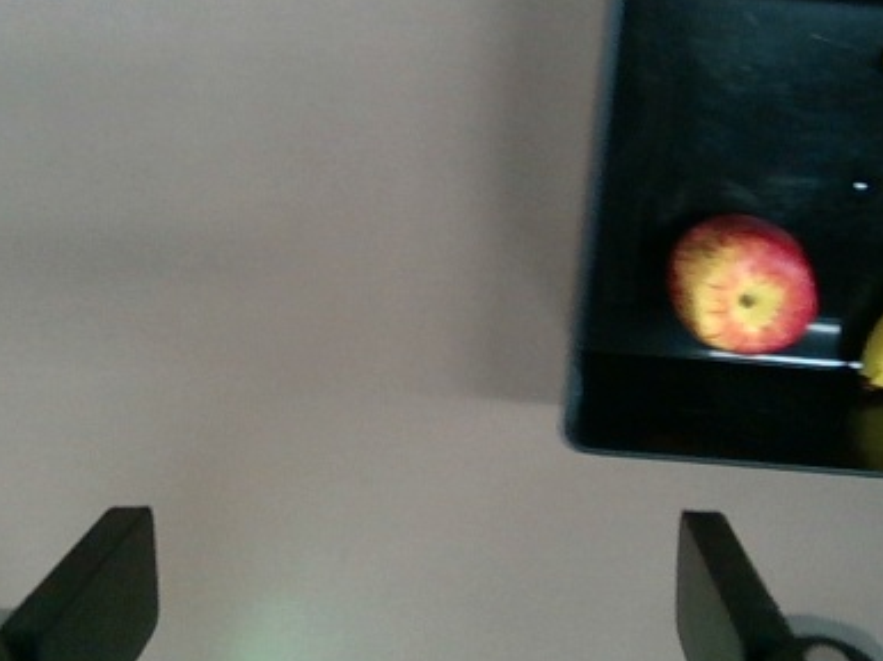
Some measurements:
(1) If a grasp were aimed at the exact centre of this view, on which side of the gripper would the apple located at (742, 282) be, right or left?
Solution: right
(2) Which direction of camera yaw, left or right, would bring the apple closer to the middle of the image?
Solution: right
